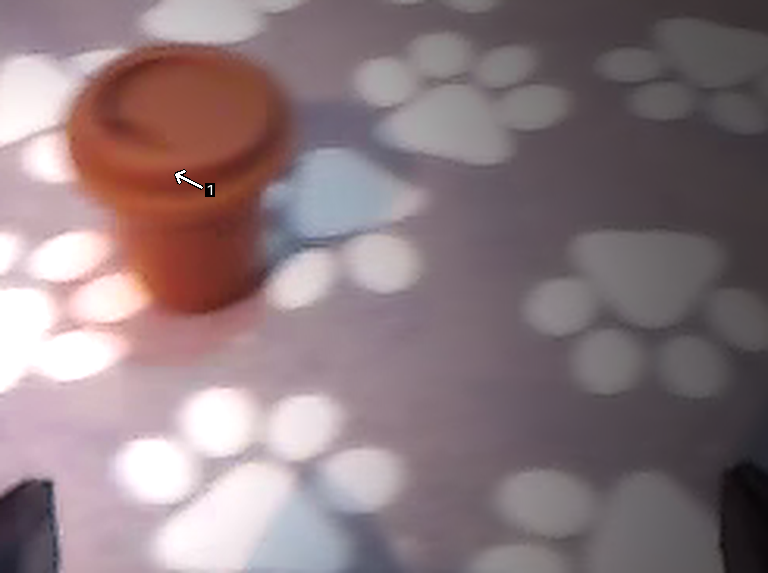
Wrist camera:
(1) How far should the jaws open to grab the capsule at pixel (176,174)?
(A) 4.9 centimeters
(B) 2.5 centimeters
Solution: (B) 2.5 centimeters
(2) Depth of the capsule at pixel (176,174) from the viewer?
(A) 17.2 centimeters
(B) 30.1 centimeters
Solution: (A) 17.2 centimeters
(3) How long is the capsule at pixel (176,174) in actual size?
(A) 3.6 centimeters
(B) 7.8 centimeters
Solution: (A) 3.6 centimeters
